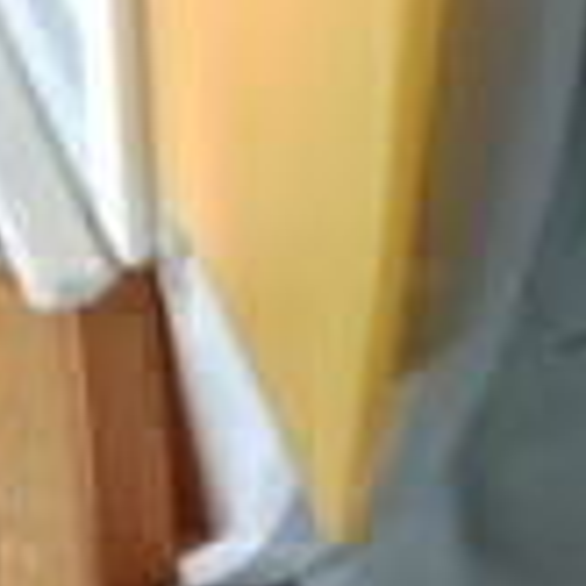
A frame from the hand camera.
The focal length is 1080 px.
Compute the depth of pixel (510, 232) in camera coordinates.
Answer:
Roughly 0.099 m
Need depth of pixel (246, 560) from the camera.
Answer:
Roughly 0.142 m
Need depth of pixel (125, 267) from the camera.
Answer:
Roughly 0.160 m
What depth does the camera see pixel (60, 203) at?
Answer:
Roughly 0.155 m
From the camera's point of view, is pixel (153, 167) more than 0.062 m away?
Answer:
Yes
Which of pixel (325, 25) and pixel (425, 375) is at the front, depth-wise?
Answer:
Pixel (325, 25)
